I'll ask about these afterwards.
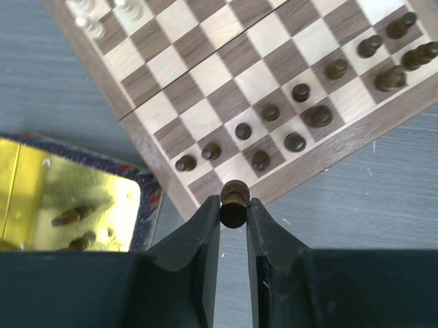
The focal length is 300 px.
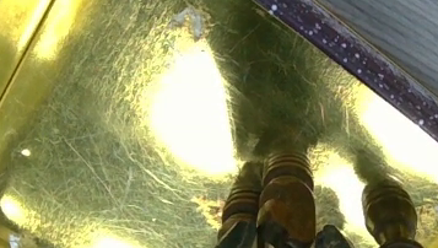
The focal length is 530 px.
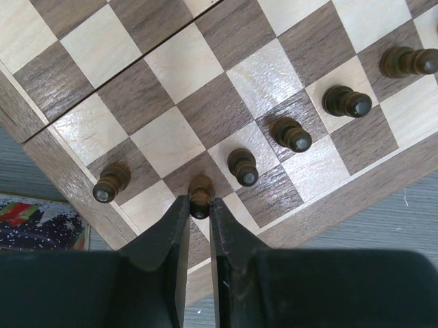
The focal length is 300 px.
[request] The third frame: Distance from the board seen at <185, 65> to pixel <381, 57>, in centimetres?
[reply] approximately 10.1 centimeters
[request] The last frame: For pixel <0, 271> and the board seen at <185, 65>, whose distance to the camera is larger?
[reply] the board seen at <185, 65>
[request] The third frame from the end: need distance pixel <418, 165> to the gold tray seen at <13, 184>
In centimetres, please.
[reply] approximately 39.7 centimeters
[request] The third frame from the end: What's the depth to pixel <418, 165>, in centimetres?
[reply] approximately 27.0 centimeters
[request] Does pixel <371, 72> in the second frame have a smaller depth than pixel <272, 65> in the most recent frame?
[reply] yes
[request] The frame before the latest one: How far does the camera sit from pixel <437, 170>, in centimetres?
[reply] approximately 16.6 centimeters
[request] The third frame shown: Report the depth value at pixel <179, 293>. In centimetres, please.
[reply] approximately 8.7 centimeters
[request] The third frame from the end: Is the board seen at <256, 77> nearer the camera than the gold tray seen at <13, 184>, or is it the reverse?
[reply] the board
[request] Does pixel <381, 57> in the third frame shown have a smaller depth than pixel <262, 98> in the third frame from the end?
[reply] yes
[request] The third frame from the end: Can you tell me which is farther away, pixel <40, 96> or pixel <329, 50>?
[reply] pixel <40, 96>
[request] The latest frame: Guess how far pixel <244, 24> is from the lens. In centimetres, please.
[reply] approximately 14.6 centimeters
